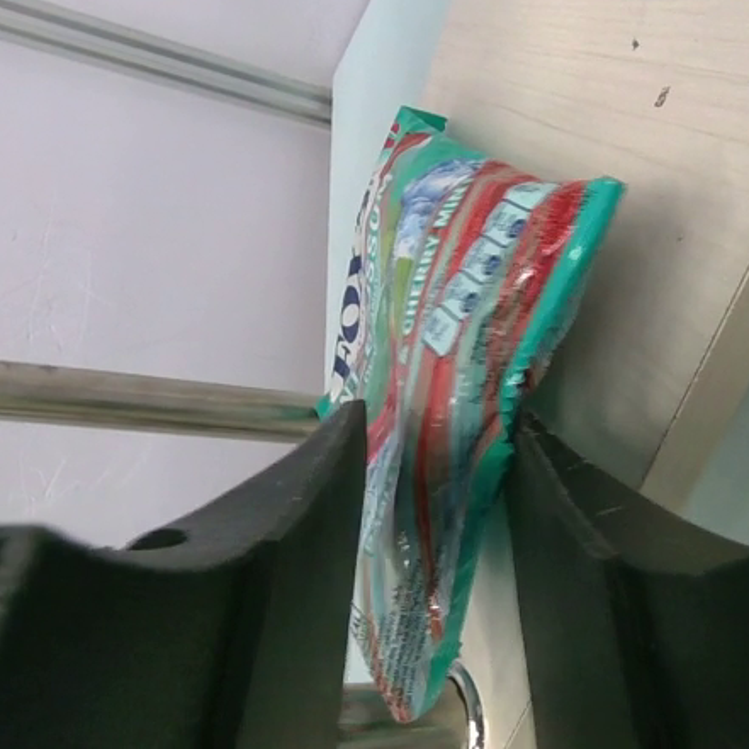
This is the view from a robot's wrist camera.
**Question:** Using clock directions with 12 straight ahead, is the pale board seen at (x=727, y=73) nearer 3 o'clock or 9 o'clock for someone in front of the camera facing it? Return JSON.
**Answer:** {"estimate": "9 o'clock"}

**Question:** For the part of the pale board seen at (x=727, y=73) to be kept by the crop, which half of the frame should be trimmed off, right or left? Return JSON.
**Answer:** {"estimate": "left"}

